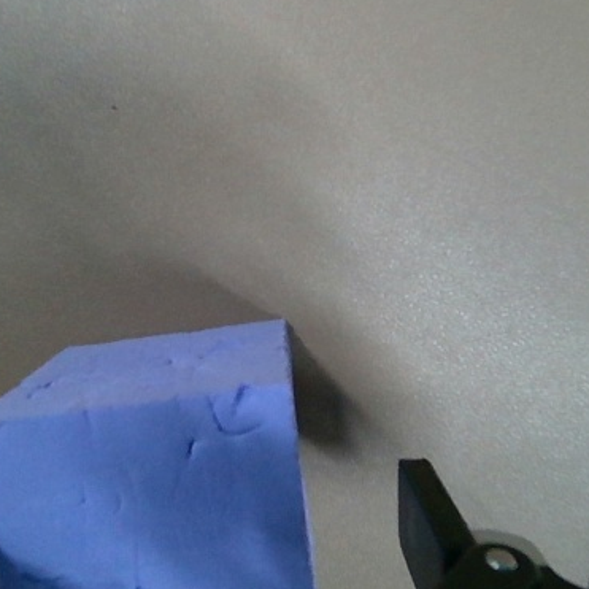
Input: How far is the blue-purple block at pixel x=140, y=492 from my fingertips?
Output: approximately 2.2 in
